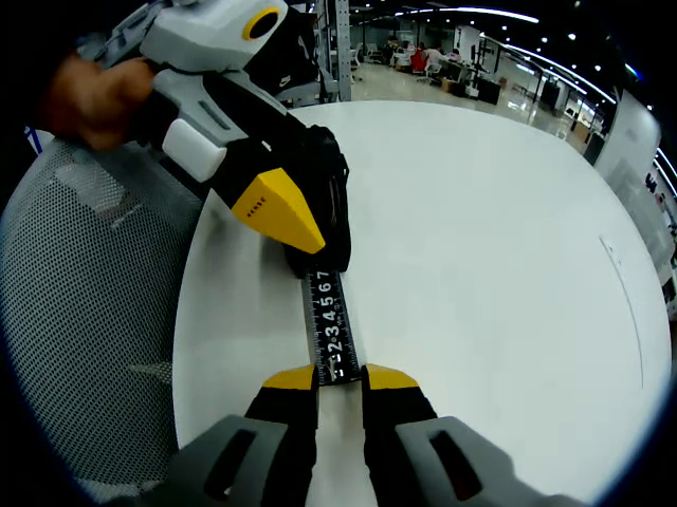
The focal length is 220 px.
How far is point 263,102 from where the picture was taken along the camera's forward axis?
0.127 metres

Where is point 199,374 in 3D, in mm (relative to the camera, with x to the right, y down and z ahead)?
(-103, 81, 121)

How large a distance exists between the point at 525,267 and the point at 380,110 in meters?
0.369

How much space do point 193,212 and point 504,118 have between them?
2.471ft

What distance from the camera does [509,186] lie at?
0.224m

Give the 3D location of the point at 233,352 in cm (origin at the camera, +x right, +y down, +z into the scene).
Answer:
(-7.5, 6.3, 13.2)

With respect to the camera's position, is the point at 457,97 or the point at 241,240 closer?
the point at 241,240

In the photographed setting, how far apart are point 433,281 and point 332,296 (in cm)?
7.6

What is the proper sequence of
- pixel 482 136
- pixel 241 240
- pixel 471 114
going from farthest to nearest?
pixel 471 114, pixel 482 136, pixel 241 240

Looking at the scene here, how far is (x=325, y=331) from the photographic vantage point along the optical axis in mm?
123

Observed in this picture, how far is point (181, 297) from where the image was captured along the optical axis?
6.13 inches

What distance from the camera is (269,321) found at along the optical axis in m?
0.144

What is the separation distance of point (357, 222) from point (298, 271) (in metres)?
0.069

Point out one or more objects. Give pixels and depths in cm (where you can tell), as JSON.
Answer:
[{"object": "case", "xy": [323, 206], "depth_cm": 12.4}, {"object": "grey mesh chair", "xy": [95, 317]}]

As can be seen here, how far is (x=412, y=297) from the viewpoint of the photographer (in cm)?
15.0

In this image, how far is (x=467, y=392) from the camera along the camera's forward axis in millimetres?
110

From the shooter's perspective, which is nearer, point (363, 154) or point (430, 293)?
point (430, 293)

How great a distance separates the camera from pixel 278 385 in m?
0.082
